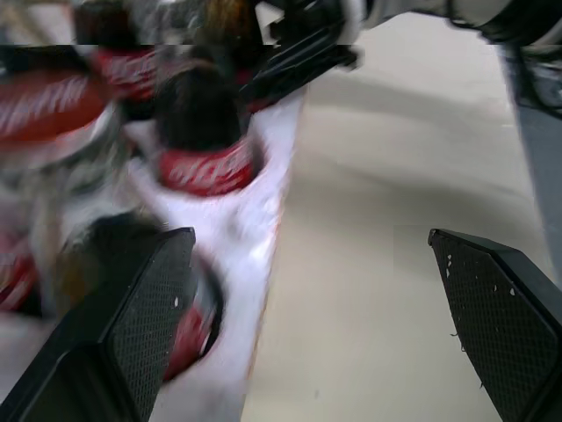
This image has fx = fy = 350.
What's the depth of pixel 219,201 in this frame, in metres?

Approximately 0.180 m.

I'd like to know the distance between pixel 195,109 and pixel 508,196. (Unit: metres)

My estimate is 0.310 m.

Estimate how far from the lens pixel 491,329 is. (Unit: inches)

The camera is 2.9 in from pixel 491,329.

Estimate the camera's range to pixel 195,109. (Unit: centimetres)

Maybe 15.7 cm.

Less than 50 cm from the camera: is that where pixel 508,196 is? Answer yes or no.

Yes

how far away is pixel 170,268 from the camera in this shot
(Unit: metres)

Close to 0.085 m.

